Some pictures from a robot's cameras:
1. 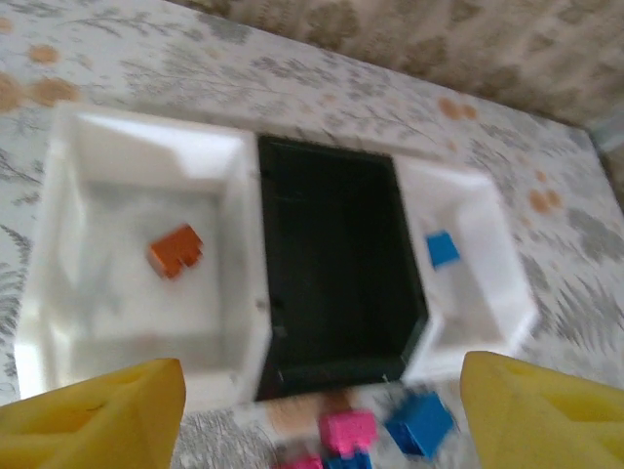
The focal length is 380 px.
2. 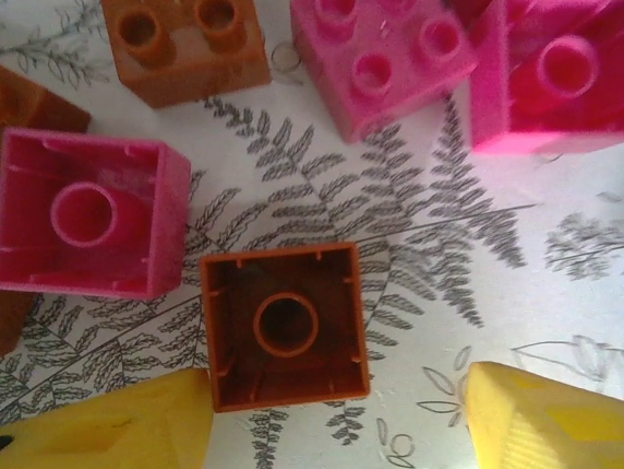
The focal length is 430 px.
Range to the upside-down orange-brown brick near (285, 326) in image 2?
99mm, roughly.
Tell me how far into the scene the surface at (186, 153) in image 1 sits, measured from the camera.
267mm, roughly.
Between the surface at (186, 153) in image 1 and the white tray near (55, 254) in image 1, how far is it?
Approximately 109mm.
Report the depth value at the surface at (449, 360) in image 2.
The surface at (449, 360) in image 2 sits about 109mm away.
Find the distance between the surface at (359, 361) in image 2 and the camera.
Its depth is about 86mm.
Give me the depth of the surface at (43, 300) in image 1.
Looks like 182mm.
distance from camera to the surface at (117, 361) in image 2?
109mm from the camera.
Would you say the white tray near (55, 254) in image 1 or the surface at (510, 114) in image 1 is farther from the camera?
the surface at (510, 114) in image 1
